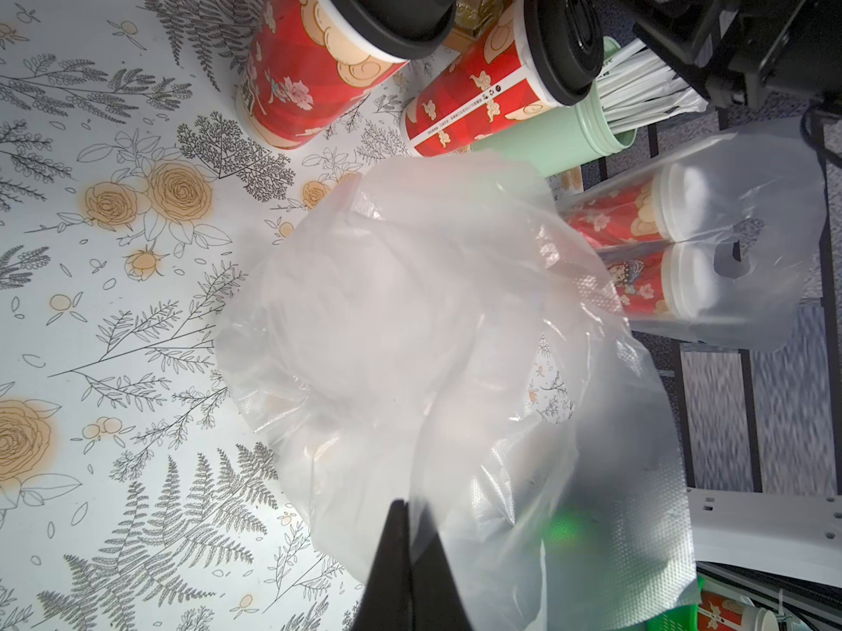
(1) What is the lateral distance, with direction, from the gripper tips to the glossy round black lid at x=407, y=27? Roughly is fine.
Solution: right: 2 millimeters
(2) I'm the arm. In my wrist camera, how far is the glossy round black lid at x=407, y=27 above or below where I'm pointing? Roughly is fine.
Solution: up: 126 millimeters
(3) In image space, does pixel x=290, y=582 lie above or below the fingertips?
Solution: below
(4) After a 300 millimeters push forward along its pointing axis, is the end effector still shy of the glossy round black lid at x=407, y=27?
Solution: no
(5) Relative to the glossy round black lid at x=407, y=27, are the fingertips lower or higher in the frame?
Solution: lower
